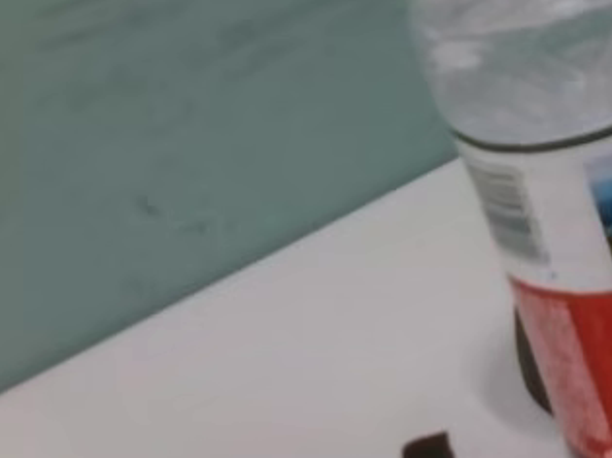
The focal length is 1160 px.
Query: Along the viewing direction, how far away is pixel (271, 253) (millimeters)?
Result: 548
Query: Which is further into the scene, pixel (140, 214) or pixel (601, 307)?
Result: pixel (140, 214)
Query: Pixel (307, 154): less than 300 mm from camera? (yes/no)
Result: No.
